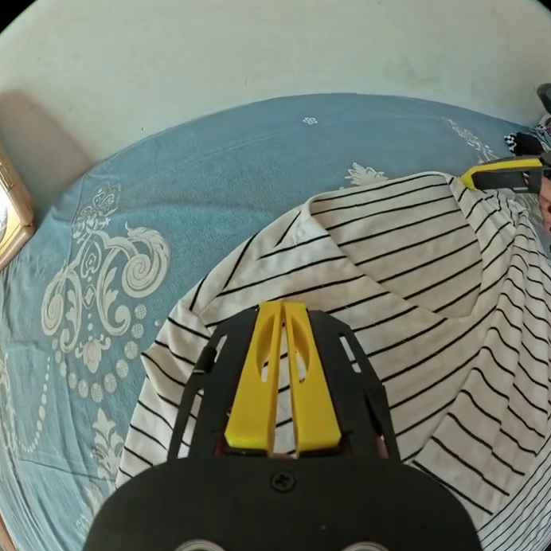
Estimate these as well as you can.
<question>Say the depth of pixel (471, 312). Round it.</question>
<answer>about 17 cm</answer>
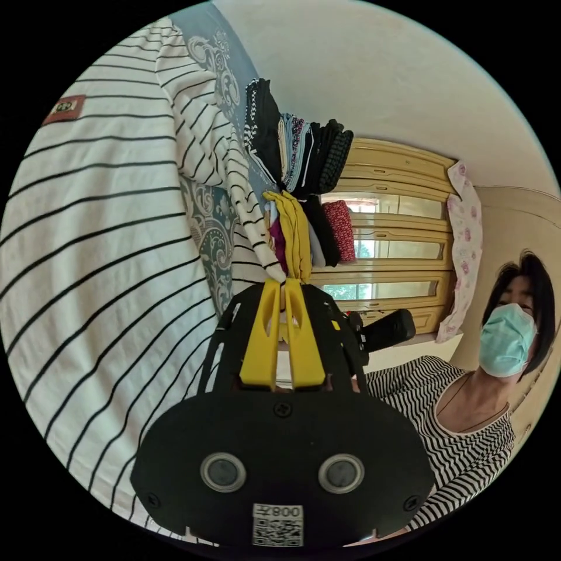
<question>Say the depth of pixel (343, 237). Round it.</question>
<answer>about 87 cm</answer>
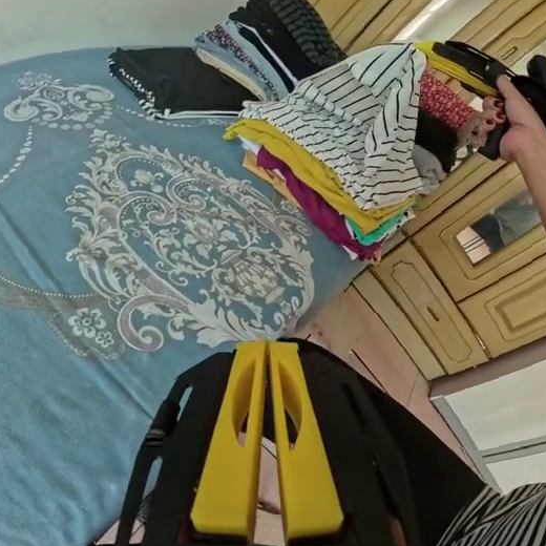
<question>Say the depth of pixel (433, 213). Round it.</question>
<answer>about 124 cm</answer>
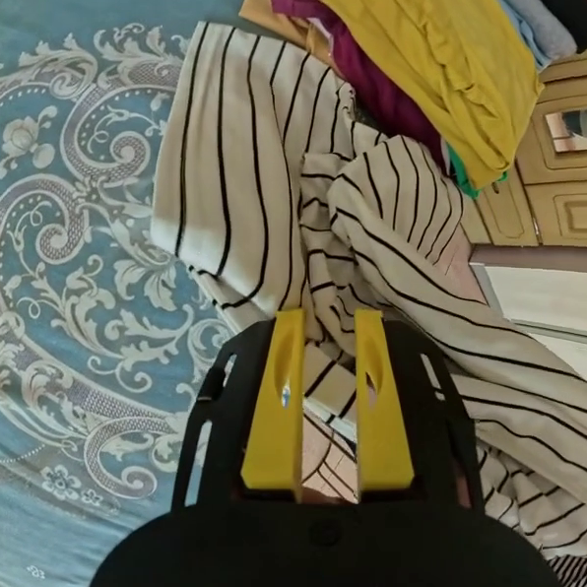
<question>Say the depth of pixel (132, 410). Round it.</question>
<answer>about 19 cm</answer>
